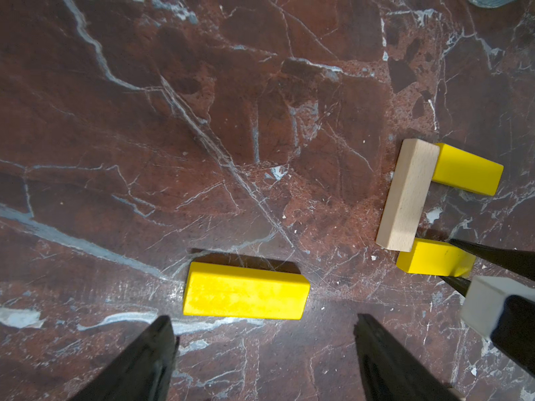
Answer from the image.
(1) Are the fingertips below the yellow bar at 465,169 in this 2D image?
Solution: Yes.
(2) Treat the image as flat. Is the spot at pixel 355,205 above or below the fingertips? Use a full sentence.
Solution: The spot at pixel 355,205 appears above the fingertips in the image.
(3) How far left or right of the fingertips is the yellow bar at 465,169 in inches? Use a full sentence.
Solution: To line the gripper up with the yellow bar at 465,169, it needs to move 7.2 in to the right.
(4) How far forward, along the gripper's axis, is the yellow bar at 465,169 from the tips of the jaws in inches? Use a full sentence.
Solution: Along where the gripper points, the separation between its tips and the yellow bar at 465,169 is 5.2 in.
